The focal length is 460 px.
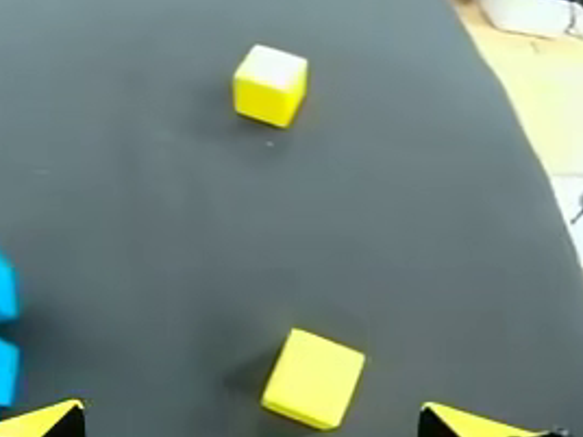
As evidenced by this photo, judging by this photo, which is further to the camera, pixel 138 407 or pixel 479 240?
pixel 479 240

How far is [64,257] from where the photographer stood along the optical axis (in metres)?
0.212

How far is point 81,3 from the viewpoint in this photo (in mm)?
316

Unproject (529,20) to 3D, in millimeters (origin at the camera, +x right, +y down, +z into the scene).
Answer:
(937, -771, 1490)

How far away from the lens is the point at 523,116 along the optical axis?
1.305 meters

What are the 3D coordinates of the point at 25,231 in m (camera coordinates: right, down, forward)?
(-0.143, 0.006, 0.217)

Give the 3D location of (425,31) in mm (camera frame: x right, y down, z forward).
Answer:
(103, -142, 318)

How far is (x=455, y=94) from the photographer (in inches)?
11.32

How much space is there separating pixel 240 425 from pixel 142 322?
0.065m

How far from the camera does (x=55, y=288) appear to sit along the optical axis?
20.4 centimetres

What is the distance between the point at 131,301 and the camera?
20.4cm

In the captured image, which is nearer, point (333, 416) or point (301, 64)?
point (333, 416)

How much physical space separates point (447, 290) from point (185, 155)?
0.156 meters

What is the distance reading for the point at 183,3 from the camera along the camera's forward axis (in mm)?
315

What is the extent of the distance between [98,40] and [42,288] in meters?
0.188

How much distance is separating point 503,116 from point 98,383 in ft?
0.950

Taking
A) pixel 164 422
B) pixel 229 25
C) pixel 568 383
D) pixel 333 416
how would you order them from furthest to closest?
pixel 229 25 → pixel 568 383 → pixel 164 422 → pixel 333 416

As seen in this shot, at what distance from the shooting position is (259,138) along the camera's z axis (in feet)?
0.838

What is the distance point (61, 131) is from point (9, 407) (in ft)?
0.536

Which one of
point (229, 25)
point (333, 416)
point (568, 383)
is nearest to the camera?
point (333, 416)

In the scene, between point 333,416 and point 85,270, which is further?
point 85,270

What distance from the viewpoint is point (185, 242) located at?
221 millimetres

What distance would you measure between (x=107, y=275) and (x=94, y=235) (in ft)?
0.078
